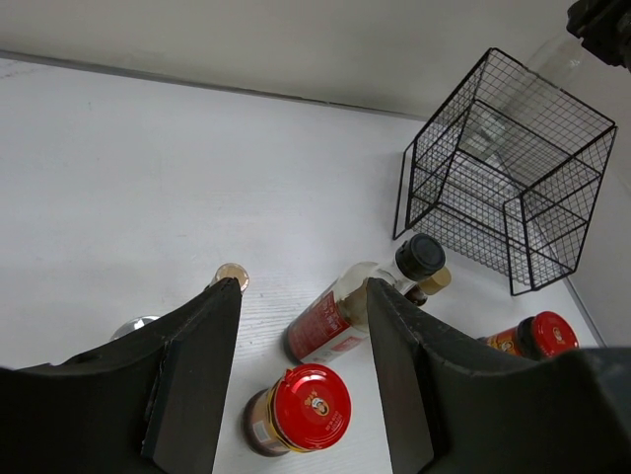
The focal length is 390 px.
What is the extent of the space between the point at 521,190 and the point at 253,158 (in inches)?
23.71

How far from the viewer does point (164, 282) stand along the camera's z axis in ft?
1.443

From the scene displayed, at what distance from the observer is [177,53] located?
0.584 metres

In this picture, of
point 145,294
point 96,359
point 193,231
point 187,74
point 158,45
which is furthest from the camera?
point 187,74

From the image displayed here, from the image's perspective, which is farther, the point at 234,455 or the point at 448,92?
the point at 448,92

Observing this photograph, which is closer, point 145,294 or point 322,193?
point 145,294

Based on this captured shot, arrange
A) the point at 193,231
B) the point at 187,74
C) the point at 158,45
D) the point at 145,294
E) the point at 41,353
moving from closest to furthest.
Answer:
1. the point at 41,353
2. the point at 145,294
3. the point at 193,231
4. the point at 158,45
5. the point at 187,74

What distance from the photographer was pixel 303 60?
657mm

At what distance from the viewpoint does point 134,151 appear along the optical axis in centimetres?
50.7

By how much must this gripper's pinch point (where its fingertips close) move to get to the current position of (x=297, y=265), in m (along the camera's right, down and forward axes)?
(-0.023, 0.014, 0.373)

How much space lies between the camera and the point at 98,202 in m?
0.454

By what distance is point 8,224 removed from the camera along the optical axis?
40.4cm

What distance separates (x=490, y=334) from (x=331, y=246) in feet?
0.944

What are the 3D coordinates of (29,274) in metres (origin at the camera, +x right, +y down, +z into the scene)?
(-0.295, 0.032, 0.390)

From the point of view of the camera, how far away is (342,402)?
0.317m

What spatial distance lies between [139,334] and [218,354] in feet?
0.100

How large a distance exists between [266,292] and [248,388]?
0.117 meters

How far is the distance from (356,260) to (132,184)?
318mm

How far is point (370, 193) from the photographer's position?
2.135 ft

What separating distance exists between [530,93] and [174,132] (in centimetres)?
69.2

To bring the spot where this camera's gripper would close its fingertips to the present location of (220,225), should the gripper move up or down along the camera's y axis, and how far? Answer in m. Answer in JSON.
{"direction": "up", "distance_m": 0.038}

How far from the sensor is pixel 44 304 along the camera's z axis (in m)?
0.382

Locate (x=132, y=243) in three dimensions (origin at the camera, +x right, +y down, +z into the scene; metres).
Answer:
(-0.217, 0.001, 0.448)

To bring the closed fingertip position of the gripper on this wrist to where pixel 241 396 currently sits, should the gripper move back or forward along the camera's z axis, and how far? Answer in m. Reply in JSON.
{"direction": "forward", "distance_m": 0.264}

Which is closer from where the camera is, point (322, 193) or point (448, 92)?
point (322, 193)

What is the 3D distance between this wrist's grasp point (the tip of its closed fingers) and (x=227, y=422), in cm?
31.1

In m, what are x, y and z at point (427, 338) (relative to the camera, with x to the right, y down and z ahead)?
(0.024, 0.021, 0.085)
